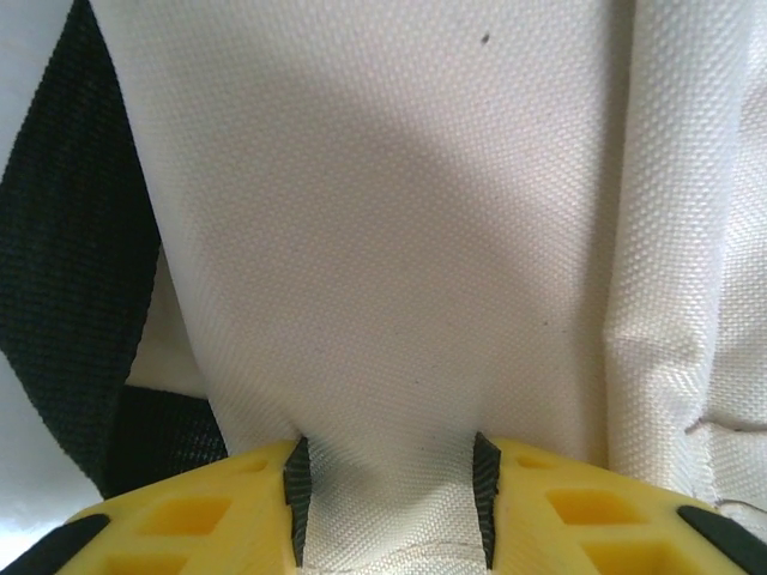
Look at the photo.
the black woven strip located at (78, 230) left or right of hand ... left
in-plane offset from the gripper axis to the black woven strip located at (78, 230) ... left by 0.056 m, then up by 0.045 m
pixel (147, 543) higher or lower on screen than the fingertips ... lower
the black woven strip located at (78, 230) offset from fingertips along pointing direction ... 1 centimetre
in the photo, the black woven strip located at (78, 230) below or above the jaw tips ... above
